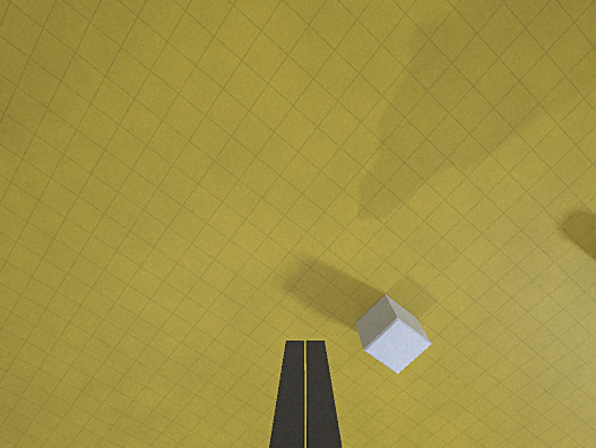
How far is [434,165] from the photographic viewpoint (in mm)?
179

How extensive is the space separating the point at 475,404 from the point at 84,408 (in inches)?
12.20

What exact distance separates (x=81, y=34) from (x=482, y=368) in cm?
32.9

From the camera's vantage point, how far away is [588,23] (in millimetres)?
158

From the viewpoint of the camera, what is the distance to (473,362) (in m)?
0.218

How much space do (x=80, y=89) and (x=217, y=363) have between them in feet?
0.634

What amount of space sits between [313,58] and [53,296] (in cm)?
22.7

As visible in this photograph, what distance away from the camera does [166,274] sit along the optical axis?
0.202m

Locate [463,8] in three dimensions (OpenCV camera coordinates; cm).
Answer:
(8.4, -10.9, 15.7)

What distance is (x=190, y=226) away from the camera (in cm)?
19.3

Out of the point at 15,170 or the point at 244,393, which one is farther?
the point at 244,393

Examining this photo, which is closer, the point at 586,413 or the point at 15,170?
the point at 15,170

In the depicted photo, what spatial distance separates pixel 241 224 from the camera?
0.192m

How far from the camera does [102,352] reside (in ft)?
0.725

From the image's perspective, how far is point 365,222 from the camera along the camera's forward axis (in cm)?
19.0

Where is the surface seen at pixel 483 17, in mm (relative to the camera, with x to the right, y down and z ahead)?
(95, -105, 158)
